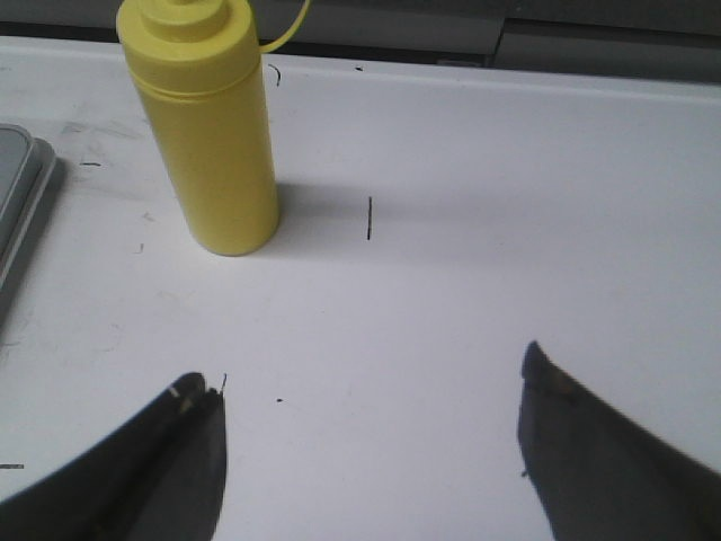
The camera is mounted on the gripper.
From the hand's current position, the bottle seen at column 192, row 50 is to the left.
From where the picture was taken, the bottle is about 24.0 centimetres away.
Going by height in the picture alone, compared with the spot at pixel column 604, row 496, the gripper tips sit higher.
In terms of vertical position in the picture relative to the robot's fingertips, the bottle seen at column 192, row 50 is further up.
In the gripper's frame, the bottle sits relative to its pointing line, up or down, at 7.0 centimetres up.
